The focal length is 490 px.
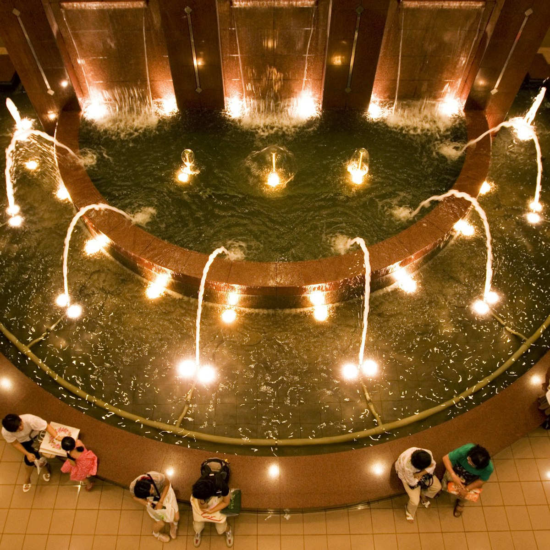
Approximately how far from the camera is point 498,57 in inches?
303

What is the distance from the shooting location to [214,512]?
4.65 meters

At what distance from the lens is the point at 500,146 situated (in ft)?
27.0

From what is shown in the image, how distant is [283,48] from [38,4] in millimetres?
3712

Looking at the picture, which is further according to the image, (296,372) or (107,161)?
(107,161)

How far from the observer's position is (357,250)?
21.3 feet

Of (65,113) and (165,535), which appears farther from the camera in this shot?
(65,113)

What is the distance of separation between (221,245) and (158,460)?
2.89 metres

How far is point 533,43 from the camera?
7.49 meters

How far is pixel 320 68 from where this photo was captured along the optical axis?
27.5 ft

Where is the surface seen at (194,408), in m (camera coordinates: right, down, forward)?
(-0.93, 1.53, 5.65)

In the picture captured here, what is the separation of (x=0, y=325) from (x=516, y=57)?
8.39 m

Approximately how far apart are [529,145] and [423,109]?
187 cm

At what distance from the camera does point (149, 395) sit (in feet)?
18.9

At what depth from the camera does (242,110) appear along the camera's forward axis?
8.71m

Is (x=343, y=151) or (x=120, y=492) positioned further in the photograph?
(x=343, y=151)

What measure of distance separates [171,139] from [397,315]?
4.66 m

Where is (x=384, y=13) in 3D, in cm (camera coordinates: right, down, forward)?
(162, -389, 730)

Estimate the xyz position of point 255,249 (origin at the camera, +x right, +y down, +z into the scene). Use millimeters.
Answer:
(-273, -348, 6723)

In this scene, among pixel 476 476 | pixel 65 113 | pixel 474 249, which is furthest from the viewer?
pixel 65 113

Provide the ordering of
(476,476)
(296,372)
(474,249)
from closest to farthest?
(476,476), (296,372), (474,249)

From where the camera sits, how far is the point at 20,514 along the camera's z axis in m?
5.11

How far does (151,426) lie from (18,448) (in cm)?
132
